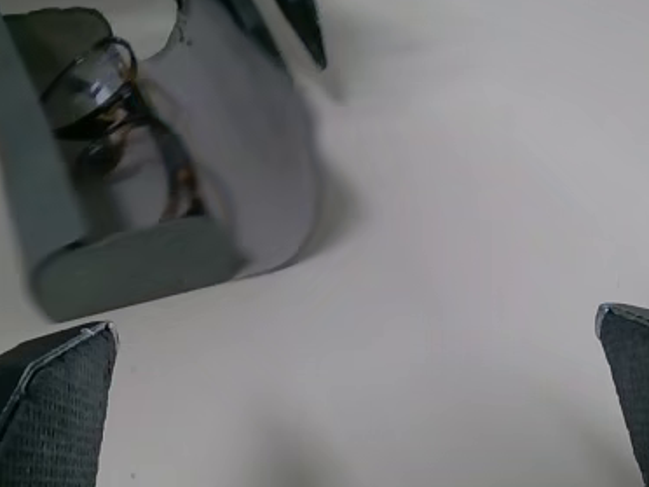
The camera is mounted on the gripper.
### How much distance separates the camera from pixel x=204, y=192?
The camera is 227 mm from pixel x=204, y=192.

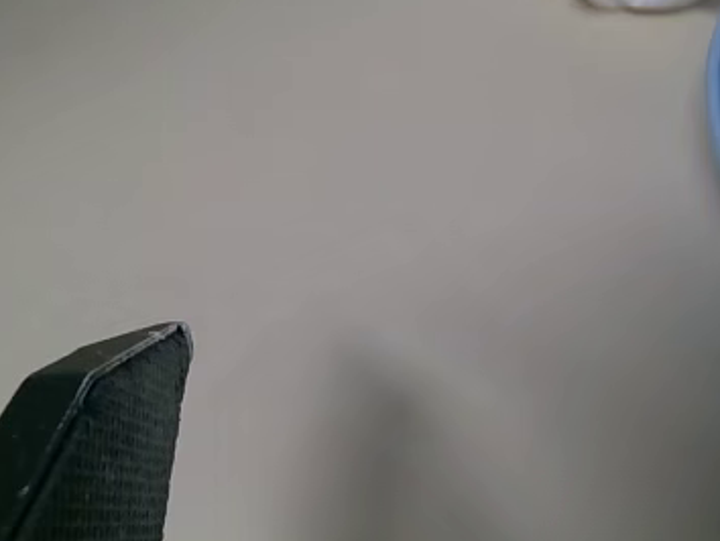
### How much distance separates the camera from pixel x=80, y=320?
The camera is 174 mm from pixel x=80, y=320.

